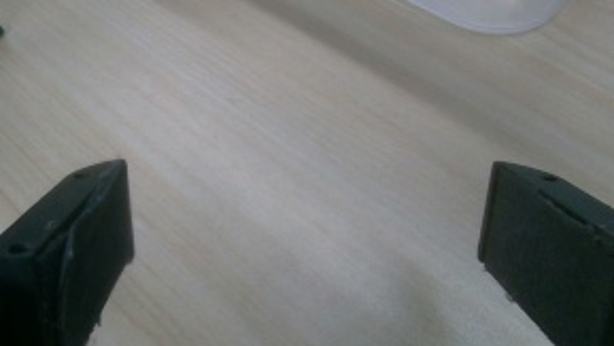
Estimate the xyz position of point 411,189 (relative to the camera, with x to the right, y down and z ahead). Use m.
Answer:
(0.031, 0.005, 0.143)

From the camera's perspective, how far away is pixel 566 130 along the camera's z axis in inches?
6.09

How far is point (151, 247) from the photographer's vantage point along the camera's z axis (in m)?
0.132

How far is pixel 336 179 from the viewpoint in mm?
144

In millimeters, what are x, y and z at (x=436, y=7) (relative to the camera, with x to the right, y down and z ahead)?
(48, -63, 176)

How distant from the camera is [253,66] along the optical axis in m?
0.161

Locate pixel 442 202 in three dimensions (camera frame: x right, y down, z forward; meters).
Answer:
(0.040, 0.009, 0.142)

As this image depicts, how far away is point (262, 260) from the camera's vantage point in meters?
0.132

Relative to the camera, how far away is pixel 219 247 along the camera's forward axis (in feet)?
0.435

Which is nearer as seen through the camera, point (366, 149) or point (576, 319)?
point (576, 319)

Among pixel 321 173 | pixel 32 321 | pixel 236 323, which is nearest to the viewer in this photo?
pixel 32 321

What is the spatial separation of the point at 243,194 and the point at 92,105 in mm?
63

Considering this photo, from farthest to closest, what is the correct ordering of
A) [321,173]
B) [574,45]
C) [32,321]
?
1. [574,45]
2. [321,173]
3. [32,321]

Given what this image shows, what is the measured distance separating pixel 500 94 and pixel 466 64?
0.61 inches

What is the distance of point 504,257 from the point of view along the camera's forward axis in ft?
0.309

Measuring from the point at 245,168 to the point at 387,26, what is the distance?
7.7 cm

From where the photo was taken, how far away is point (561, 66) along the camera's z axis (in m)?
0.166

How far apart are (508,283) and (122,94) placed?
0.129 m

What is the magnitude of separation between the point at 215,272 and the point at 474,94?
0.103 m

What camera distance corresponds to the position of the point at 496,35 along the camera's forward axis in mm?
171

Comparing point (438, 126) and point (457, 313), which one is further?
point (438, 126)

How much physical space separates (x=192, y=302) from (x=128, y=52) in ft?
0.309

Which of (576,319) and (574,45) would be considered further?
(574,45)
